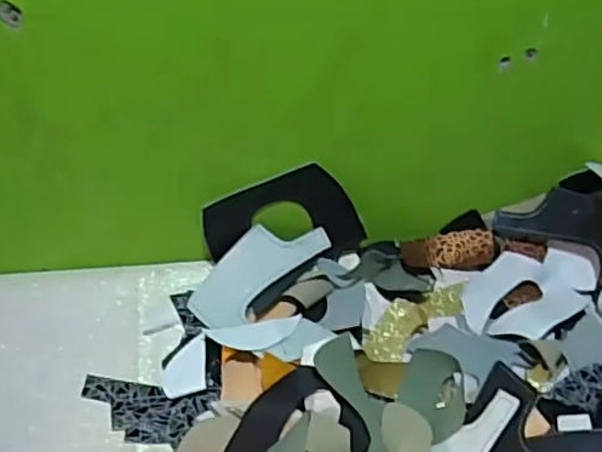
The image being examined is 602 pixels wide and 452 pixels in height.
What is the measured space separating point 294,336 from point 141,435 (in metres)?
0.19

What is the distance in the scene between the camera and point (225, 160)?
73.5 centimetres

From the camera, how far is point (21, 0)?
23.47 inches

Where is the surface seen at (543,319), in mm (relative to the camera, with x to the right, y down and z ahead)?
(272, 106, 765)

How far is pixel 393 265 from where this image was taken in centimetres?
82.4

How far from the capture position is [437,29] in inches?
27.19

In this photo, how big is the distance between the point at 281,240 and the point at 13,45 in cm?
35.0

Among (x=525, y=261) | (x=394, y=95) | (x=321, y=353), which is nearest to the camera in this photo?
(x=321, y=353)

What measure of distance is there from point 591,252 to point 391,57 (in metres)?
0.32

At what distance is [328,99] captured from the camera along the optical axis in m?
0.72

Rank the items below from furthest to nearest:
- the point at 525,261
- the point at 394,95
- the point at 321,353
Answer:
1. the point at 525,261
2. the point at 394,95
3. the point at 321,353

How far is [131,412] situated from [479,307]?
40.5 centimetres

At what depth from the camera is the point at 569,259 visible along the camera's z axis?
790 mm

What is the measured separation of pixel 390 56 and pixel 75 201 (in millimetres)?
372

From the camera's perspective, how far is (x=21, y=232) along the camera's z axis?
0.78m

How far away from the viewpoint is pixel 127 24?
2.150ft

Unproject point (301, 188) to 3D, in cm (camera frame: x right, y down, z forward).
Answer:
(0.0, -4.1, 76.5)

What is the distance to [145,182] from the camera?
73.6 cm

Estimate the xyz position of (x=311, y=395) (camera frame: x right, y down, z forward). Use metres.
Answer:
(0.011, 0.170, 0.672)

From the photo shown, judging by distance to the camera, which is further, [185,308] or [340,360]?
[185,308]

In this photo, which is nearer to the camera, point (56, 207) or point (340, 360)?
point (340, 360)

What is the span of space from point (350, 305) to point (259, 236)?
134 millimetres
